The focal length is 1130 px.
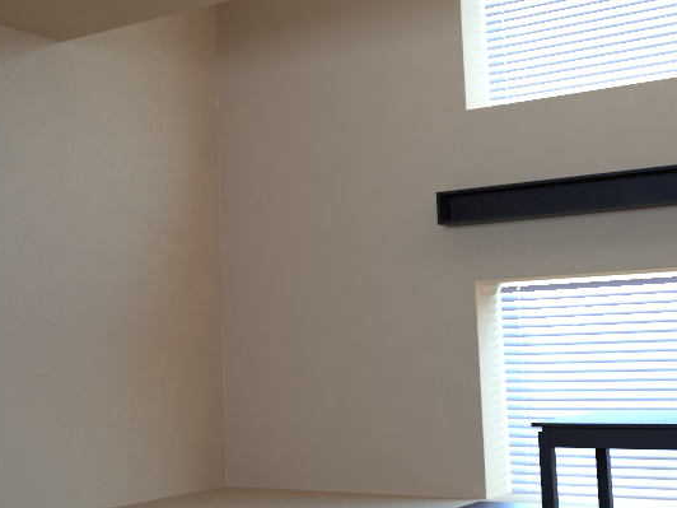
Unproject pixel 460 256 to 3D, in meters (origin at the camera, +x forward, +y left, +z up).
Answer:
(7.52, -0.80, -0.01)

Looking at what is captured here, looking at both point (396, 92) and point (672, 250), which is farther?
point (396, 92)

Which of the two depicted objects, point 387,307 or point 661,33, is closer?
point 661,33

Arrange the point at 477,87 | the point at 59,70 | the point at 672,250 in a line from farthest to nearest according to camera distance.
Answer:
the point at 477,87 → the point at 59,70 → the point at 672,250

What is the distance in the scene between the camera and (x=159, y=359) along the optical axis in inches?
310

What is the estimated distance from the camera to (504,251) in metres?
7.36

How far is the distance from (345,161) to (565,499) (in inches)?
107

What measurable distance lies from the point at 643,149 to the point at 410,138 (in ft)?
5.27

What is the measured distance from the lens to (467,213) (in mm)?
7474

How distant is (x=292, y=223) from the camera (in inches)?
324

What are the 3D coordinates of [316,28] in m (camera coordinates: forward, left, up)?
(8.22, 0.16, 1.66)

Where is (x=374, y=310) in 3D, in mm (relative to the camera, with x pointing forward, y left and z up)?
(7839, -248, -384)

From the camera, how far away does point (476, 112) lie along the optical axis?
7511mm

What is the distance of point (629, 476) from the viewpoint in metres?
7.21

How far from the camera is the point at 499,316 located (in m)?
7.74

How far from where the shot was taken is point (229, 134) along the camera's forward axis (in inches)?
338

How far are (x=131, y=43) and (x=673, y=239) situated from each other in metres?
3.87

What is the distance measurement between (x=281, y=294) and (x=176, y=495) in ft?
5.25

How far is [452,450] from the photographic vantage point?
7.48 meters

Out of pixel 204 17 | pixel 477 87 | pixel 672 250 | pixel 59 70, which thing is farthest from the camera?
pixel 204 17

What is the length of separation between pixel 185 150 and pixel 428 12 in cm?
205

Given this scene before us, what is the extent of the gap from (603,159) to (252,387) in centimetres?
306
